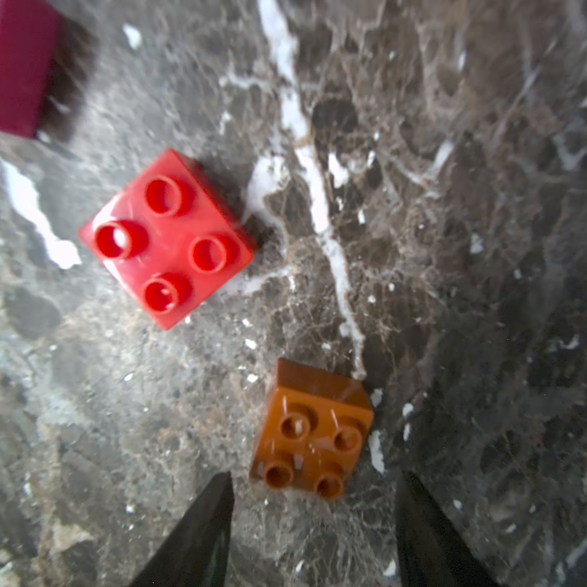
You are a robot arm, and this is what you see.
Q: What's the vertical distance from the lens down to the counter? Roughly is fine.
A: The lens's height over the counter is 11 cm.
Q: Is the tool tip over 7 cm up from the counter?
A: no
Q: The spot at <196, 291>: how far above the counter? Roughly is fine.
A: The spot at <196, 291> is 2 cm above the counter.
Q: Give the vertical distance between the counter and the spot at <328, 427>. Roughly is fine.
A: The spot at <328, 427> is 2 cm above the counter.
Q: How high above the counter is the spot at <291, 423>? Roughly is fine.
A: The spot at <291, 423> is 2 cm above the counter.
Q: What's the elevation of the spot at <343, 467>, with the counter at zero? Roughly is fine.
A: Relative to the counter, the height of the spot at <343, 467> is 2 cm.
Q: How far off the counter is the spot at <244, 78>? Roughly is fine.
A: Measured up from the counter, the spot at <244, 78> is at 0 cm.
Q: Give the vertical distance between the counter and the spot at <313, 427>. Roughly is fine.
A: The spot at <313, 427> is 2 cm above the counter.
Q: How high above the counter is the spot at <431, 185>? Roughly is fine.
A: Relative to the counter, the height of the spot at <431, 185> is 0 cm.
